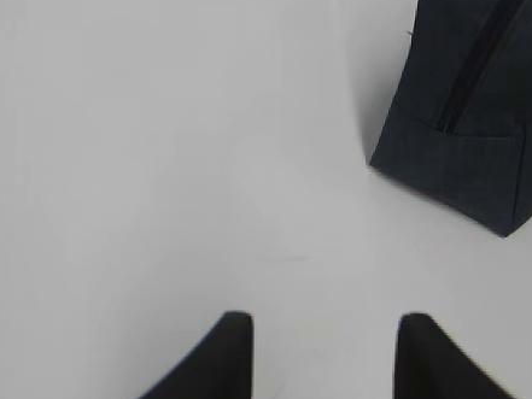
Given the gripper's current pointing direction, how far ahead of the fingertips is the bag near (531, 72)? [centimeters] Roughly 24.9 centimeters.
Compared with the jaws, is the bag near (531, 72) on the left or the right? Right for the bag near (531, 72).
